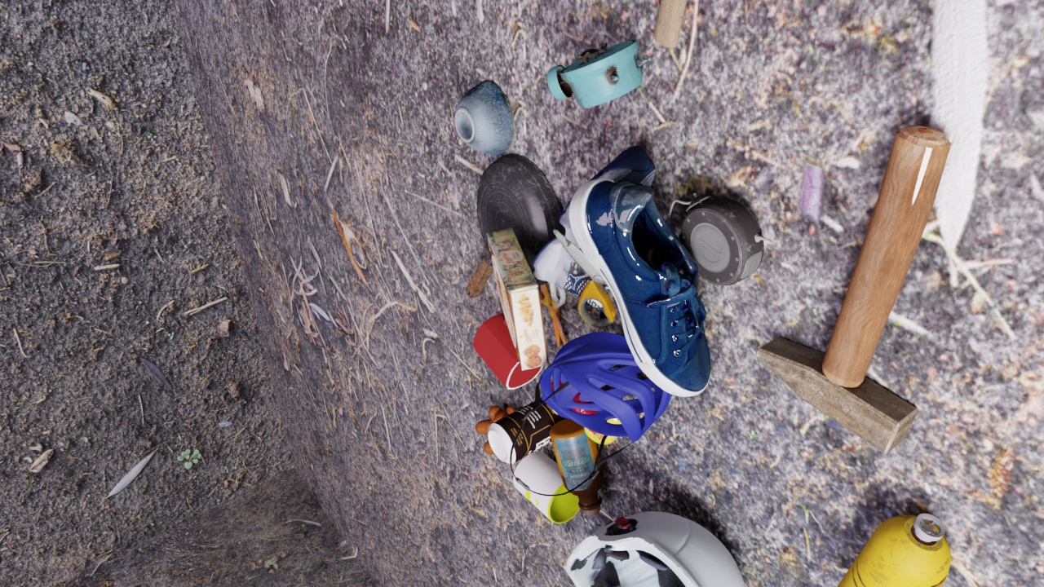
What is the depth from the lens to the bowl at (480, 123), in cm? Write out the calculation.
Edges: (489, 80), (490, 155)
Actual size parallel to the image plane ≈ 10.9 cm
Apparent size = √((490 − 489)² + (155 − 80)²) = 75 px
Focal length ≈ 750 px
Depth = focal length × actual size / apparent size = 750 × 10.9 / 75 = 109.0 cm
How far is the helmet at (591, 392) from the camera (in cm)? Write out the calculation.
Edges: (547, 367), (668, 406)
Actual size parallel to the image plane ≈ 16.4 cm
Apparent size = √((668 − 547)² + (406 − 367)²) = 127 px
Depth = focal length × actual size / apparent size = 750 × 16.4 / 127 = 96.9 cm
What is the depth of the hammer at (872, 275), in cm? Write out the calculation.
Edges: (949, 140), (790, 389)
Actual size parallel to the image plane ≈ 26.7 cm
Apparent size = √((949 − 790)² + (389 − 140)²) = 295 px
Depth = focal length × actual size / apparent size = 750 × 26.7 / 295 = 67.9 cm
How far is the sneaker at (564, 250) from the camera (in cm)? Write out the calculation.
Edges: (635, 146), (587, 323)
Actual size parallel to the image plane ≈ 22.7 cm
Apparent size = √((635 − 587)² + (323 − 146)²) = 183 px
Depth = focal length × actual size / apparent size = 750 × 22.7 / 183 = 93.0 cm
